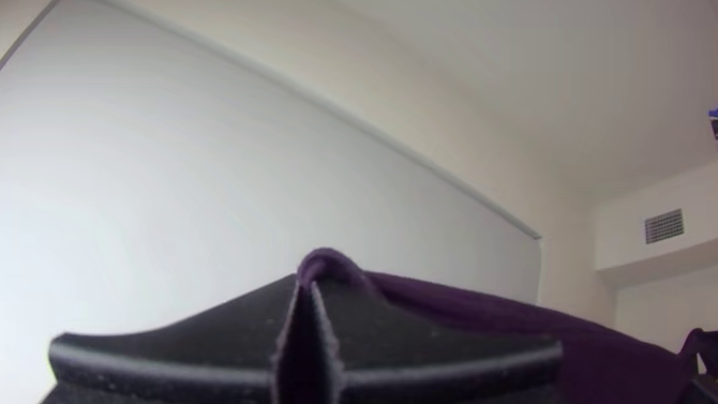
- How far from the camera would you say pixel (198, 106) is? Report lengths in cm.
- 80.7 cm
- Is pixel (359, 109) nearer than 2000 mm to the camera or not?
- yes
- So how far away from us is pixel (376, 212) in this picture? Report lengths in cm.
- 98.0 cm
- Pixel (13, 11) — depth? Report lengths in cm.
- 57.0 cm
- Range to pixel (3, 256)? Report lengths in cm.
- 49.3 cm
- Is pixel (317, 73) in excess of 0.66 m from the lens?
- yes
